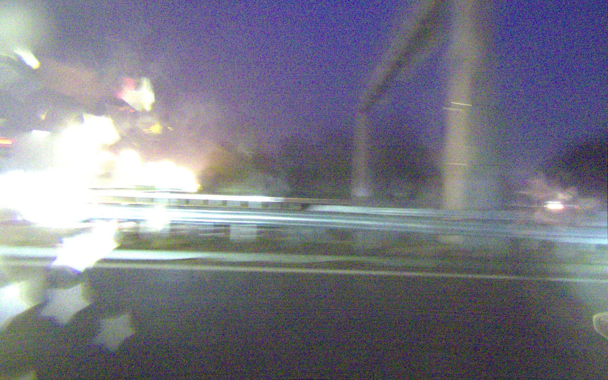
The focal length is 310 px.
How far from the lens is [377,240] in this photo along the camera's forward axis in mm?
8024

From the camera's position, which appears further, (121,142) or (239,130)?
(239,130)

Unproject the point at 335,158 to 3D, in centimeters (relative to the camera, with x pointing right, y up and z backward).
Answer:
(328, 362, -3508)

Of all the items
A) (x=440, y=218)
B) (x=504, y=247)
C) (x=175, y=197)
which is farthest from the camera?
(x=175, y=197)

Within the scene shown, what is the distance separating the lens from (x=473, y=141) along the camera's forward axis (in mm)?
6880

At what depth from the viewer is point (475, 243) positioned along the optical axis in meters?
6.87

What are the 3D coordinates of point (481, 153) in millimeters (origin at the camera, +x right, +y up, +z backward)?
(3846, 815, -6857)

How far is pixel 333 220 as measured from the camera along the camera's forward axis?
21.7ft

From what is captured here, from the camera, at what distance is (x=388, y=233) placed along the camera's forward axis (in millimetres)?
7741

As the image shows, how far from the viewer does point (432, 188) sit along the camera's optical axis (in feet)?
123

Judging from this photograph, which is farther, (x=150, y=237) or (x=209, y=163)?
(x=209, y=163)

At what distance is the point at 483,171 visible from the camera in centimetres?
686

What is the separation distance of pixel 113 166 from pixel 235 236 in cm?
2200

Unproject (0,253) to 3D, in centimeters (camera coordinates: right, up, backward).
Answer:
(-567, -110, -577)

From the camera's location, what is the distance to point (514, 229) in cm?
633

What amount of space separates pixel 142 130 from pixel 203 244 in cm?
2304

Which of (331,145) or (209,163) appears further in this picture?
(209,163)

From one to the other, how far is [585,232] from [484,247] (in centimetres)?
191

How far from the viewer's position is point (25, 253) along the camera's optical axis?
5.87m

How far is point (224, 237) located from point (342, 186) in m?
29.8

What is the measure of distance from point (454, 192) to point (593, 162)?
3615 centimetres

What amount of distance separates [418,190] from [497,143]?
23.3 metres

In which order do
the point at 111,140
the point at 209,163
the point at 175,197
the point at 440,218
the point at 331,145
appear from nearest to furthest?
the point at 440,218, the point at 175,197, the point at 111,140, the point at 331,145, the point at 209,163
